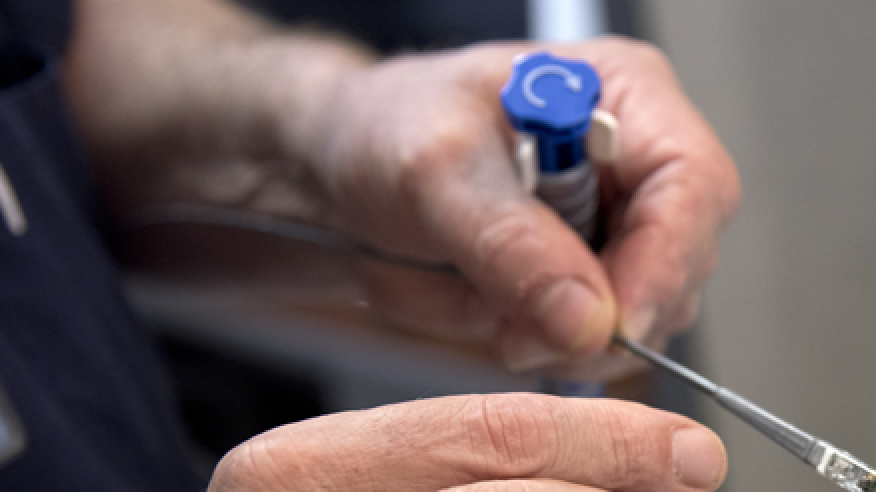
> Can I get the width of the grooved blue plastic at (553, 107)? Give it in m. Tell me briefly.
Maybe 0.019 m.
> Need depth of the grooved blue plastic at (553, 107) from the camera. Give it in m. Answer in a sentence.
It's about 0.253 m away.
